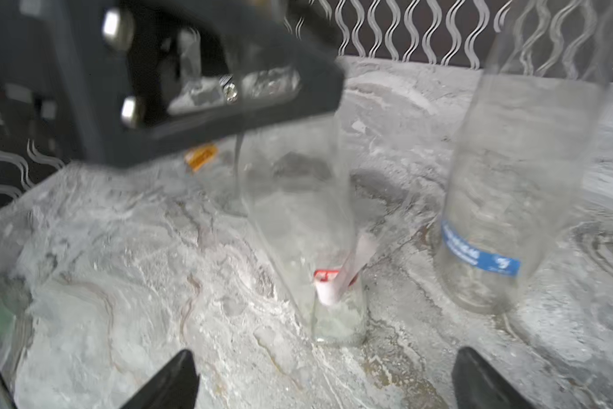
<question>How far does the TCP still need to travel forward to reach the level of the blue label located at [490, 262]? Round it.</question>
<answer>11 cm more.</answer>
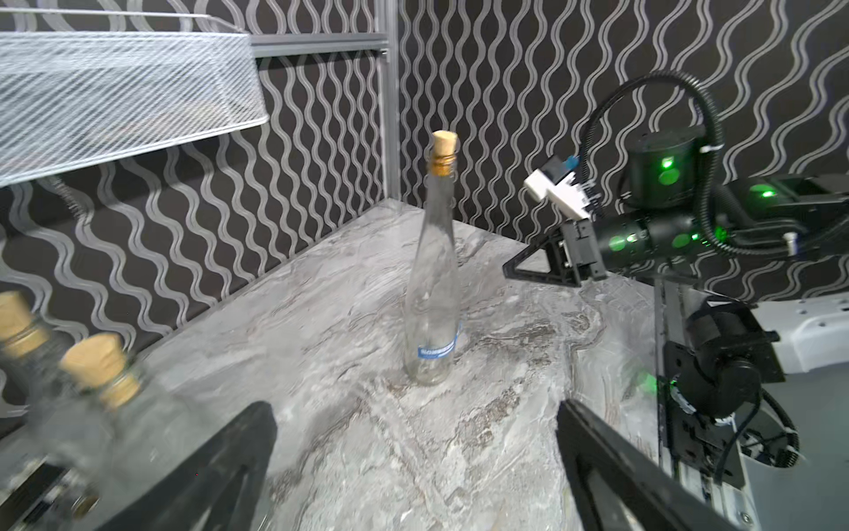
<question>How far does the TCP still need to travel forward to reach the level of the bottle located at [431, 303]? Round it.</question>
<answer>24 cm more.</answer>
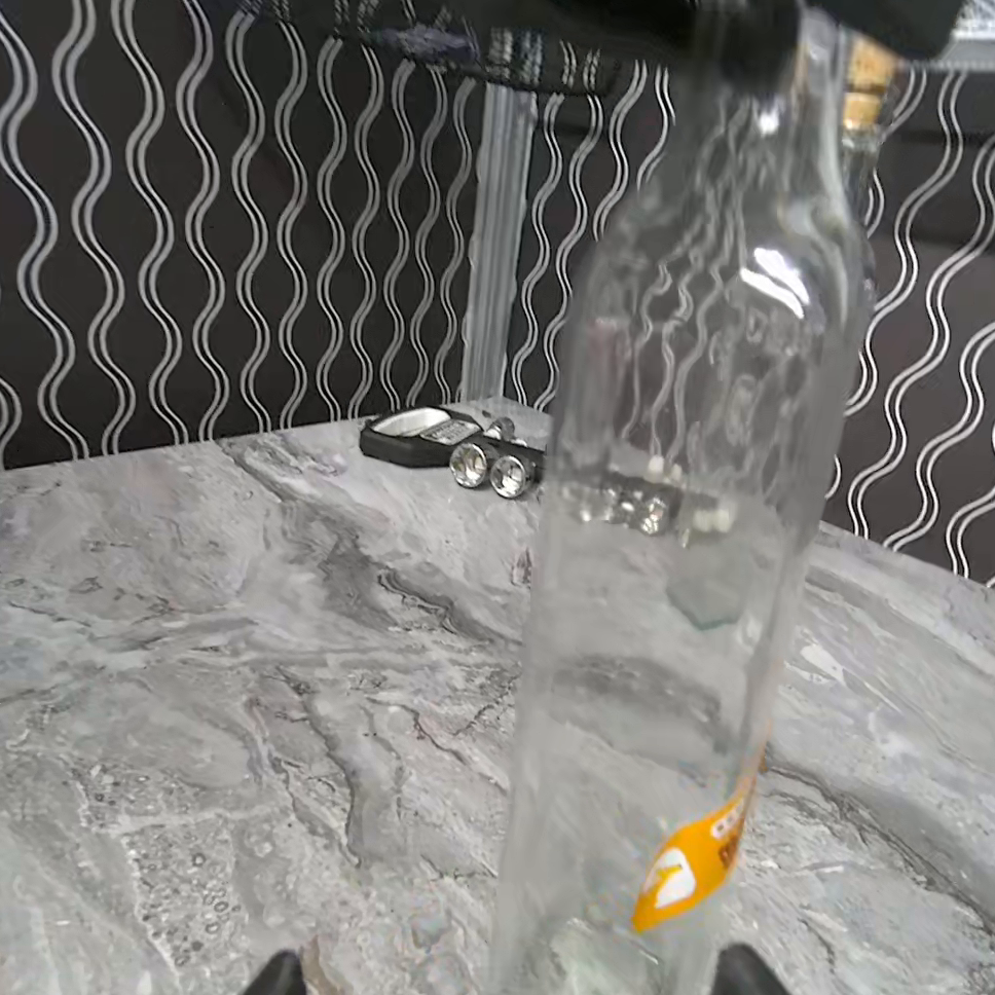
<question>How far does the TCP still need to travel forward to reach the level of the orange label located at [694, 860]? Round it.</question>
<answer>5 cm more.</answer>
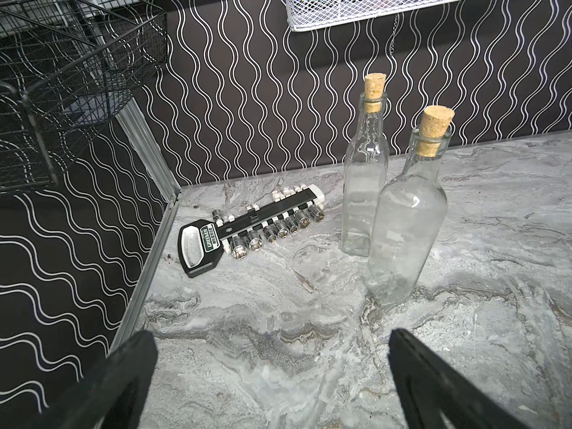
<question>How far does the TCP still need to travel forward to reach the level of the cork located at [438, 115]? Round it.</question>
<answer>15 cm more.</answer>
